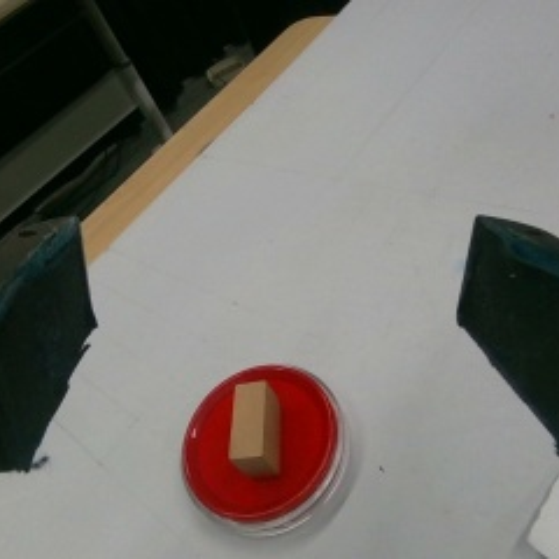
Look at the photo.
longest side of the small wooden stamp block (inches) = 1.5
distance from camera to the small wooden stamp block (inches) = 8.3
